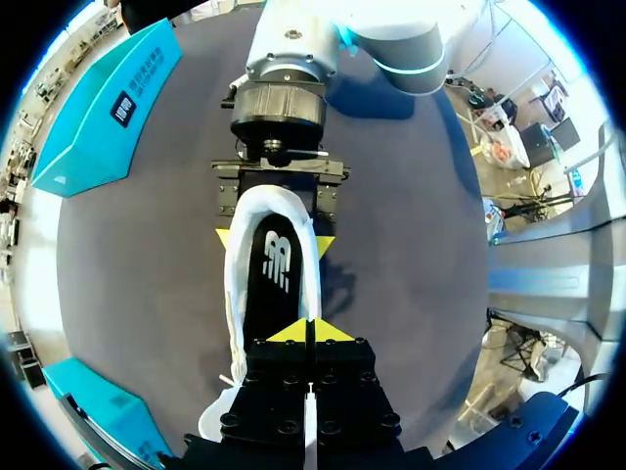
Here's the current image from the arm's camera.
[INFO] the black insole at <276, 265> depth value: 0.207 m
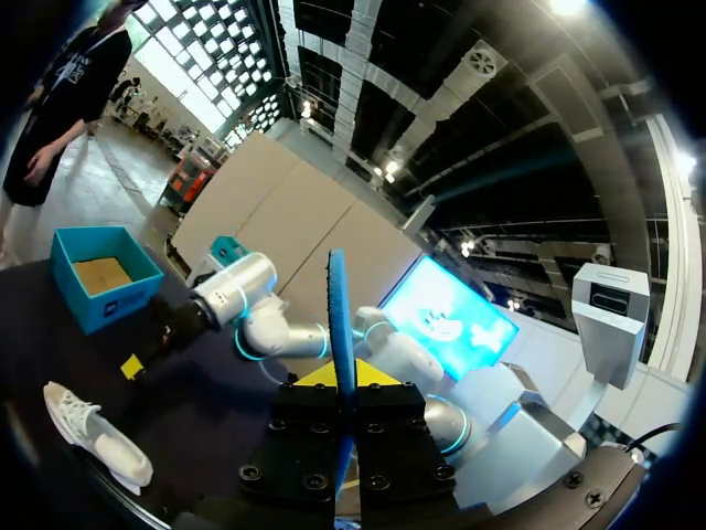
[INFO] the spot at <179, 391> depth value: 0.463 m
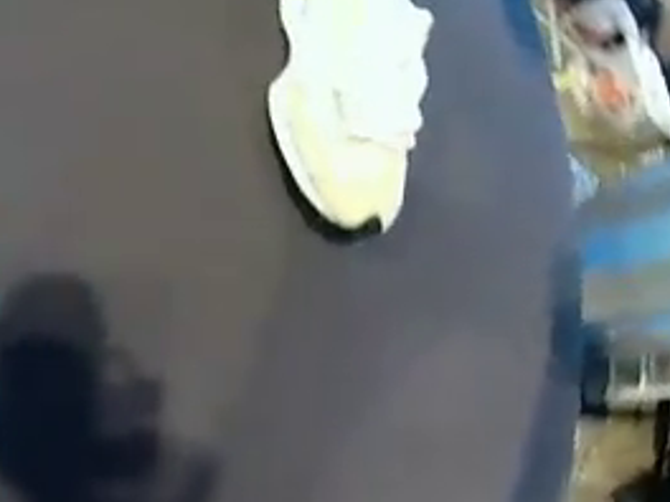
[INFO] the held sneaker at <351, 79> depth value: 0.401 m
